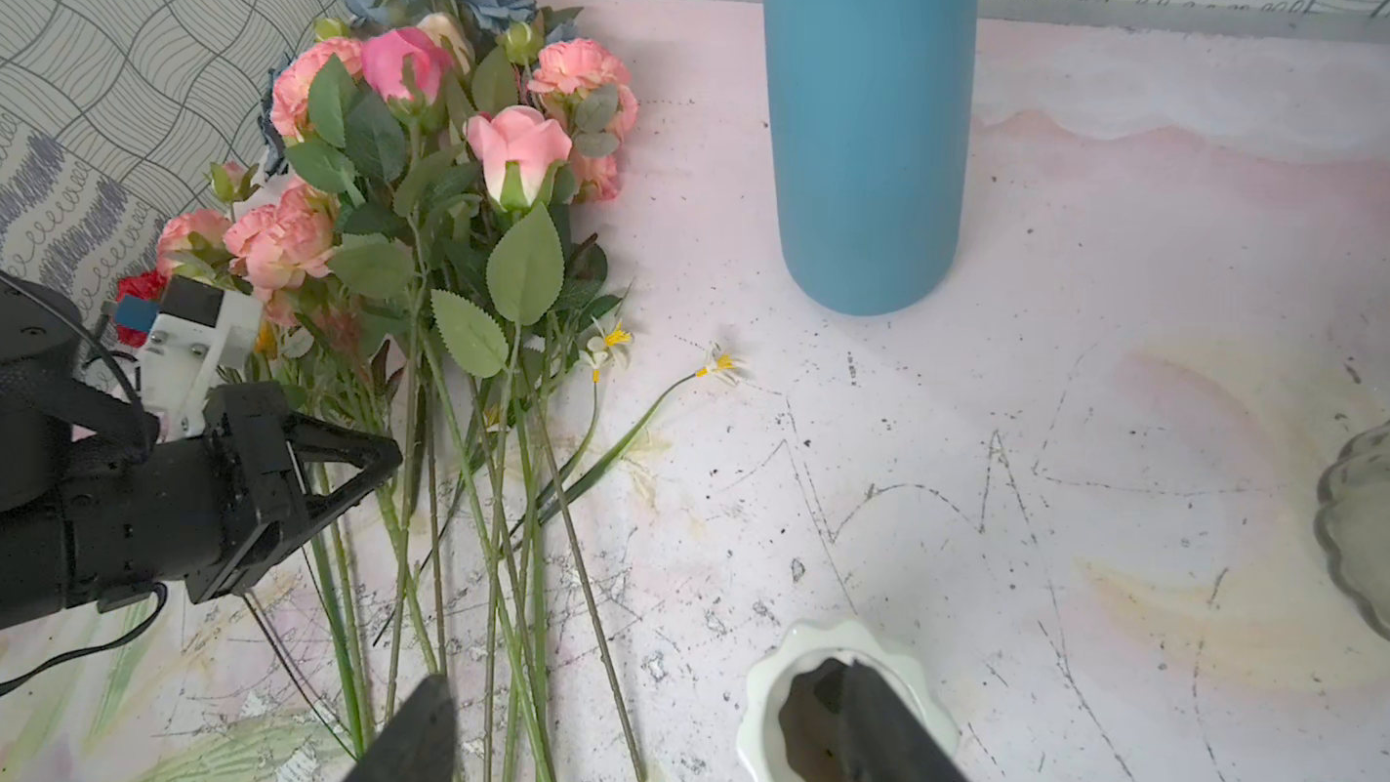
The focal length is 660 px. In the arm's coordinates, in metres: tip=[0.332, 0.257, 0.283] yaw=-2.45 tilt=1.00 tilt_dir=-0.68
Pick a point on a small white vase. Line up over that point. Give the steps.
Small white vase: at (767, 733)
Spot straight below the gripper: (741, 714)
Offset right in the image ≈ 0.007 m
Offset up in the image ≈ -0.004 m
Image right, in the arm's axes = (cos(yaw), sin(yaw)) = (cos(-2.45), sin(-2.45)) = (-0.770, -0.638)
Image up, in the arm's axes = (-sin(yaw), cos(yaw)) = (0.638, -0.770)
Move = offset right × image right + offset up × image up = 0.007 × (-0.770, -0.638) + (-0.004) × (0.638, -0.770) = (-0.008, -0.001) m
New position = tip + move = (0.332, 0.257) + (-0.008, -0.001) = (0.324, 0.256) m
Distance to move = √((-0.008)² + (-0.001)²) = 0.008 m
Lined up before the move (within 0.02 m)? 0.008 < 0.02, so yes
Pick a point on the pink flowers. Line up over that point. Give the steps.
Pink flowers: at (518, 152)
Spot straight below the gripper: (741, 714)
Offset right in the image ≈ -0.124 m
Offset up in the image ≈ 0.269 m
Image right, in the arm's axes = (cos(yaw), sin(yaw)) = (cos(-2.45), sin(-2.45)) = (-0.770, -0.638)
Image up, in the arm's axes = (-sin(yaw), cos(yaw)) = (0.638, -0.770)
Move = offset right × image right + offset up × image up = -0.124 × (-0.770, -0.638) + 0.269 × (0.638, -0.770) = (0.267, -0.128) m
New position = tip + move = (0.332, 0.257) + (0.267, -0.128) = (0.599, 0.129) m
Distance to move = √(0.267² + (-0.128)²) = 0.296 m
Lined up before the move (within 0.02 m)? 0.296 ≥ 0.02, so no
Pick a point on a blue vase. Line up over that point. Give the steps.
Blue vase: at (865, 64)
Spot straight below the gripper: (741, 714)
Offset right in the image ≈ 0.059 m
Offset up in the image ≈ 0.192 m
Image right, in the arm's axes = (cos(yaw), sin(yaw)) = (cos(-2.45), sin(-2.45)) = (-0.770, -0.638)
Image up, in the arm's axes = (-sin(yaw), cos(yaw)) = (0.638, -0.770)
Move = offset right × image right + offset up × image up = 0.059 × (-0.770, -0.638) + 0.192 × (0.638, -0.770) = (0.077, -0.185) m
New position = tip + move = (0.332, 0.257) + (0.077, -0.185) = (0.409, 0.072) m
Distance to move = √(0.077² + (-0.185)²) = 0.200 m
Lined up before the move (within 0.02 m)? 0.200 ≥ 0.02, so no
